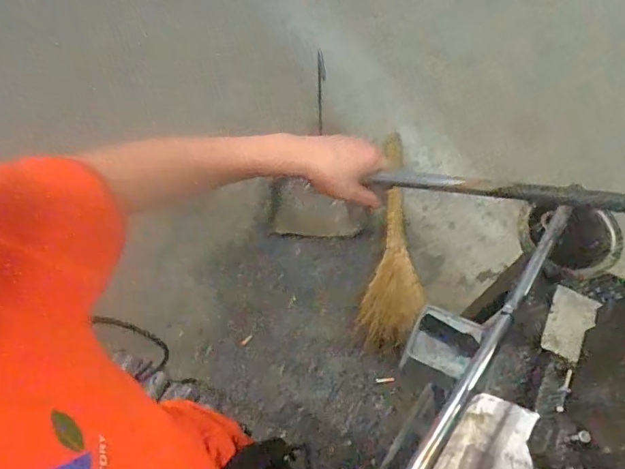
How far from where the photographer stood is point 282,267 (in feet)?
4.97

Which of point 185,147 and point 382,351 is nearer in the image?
point 185,147

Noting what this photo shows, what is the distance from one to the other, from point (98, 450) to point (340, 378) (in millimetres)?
1182

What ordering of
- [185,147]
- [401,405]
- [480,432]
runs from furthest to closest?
[401,405] → [480,432] → [185,147]

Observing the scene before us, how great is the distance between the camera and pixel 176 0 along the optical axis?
1.051 ft

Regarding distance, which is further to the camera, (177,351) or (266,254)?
(266,254)

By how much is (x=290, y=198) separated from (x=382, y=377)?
640mm

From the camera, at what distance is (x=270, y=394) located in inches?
53.40

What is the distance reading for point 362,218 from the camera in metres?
1.52

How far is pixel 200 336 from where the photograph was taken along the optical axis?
141.1 centimetres

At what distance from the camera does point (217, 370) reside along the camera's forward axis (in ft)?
4.46

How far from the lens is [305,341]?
1423 mm

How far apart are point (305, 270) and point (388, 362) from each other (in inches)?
15.16

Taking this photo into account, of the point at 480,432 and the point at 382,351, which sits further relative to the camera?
the point at 382,351

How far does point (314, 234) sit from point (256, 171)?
3.437 feet

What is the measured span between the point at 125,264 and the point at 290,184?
1.890ft

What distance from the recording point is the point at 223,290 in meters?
1.48

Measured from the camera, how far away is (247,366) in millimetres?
1383

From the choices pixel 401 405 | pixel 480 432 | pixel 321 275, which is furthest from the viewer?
pixel 321 275

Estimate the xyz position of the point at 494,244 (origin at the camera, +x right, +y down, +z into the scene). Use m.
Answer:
(0.614, 0.033, 1.554)

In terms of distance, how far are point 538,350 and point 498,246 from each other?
3.213 feet

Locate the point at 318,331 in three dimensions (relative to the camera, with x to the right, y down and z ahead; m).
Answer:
(0.019, 0.303, 1.436)

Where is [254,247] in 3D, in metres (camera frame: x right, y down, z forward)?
(-0.193, 0.042, 1.531)
